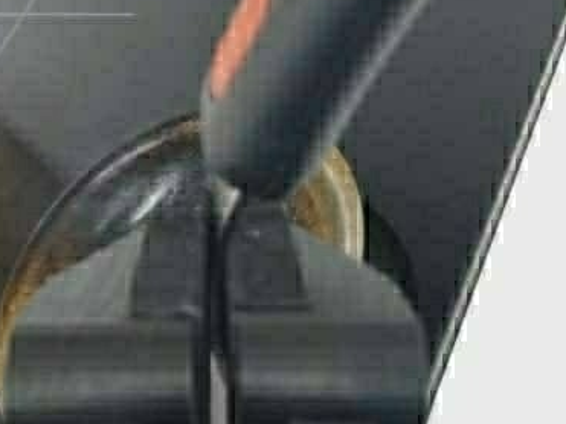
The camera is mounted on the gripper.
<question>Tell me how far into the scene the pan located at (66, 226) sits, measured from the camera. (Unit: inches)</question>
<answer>The pan located at (66, 226) sits about 20 inches away.</answer>
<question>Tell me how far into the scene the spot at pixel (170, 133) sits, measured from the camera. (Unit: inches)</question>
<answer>It's about 20 inches away.</answer>
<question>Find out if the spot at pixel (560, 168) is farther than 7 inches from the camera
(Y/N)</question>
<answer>Y.</answer>
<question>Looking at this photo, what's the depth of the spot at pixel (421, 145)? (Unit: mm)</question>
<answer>470 millimeters or so.</answer>
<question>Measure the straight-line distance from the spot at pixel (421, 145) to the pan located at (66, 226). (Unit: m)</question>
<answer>Somewhere around 0.19 meters.</answer>
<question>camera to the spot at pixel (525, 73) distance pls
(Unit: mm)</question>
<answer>That's 465 millimeters.</answer>
